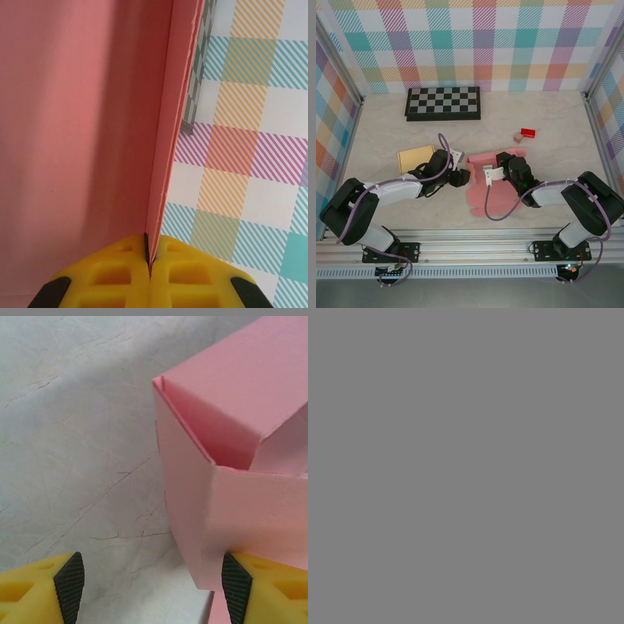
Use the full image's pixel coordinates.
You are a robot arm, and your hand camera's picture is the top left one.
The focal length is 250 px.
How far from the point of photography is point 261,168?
0.489 meters

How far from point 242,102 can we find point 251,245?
0.280 meters

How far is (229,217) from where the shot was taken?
0.505 meters

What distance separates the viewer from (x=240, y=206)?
499 millimetres

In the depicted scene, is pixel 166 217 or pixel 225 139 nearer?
pixel 225 139

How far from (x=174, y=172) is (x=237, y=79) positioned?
22.1cm

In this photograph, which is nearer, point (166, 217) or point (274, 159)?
point (274, 159)

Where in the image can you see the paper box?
[40, 128]

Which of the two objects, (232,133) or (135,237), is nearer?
(135,237)

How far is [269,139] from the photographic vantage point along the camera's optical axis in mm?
484

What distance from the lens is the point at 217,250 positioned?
0.511m

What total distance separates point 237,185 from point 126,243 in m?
0.455

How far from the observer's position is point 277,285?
484 mm

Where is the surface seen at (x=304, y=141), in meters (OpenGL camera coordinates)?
(0.276, 0.023, -0.469)

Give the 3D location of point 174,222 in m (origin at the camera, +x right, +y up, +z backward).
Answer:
(0.042, -0.146, -0.533)

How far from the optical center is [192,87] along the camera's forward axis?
1.357ft

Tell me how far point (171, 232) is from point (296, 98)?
1.171 feet

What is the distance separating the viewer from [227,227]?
0.506 metres
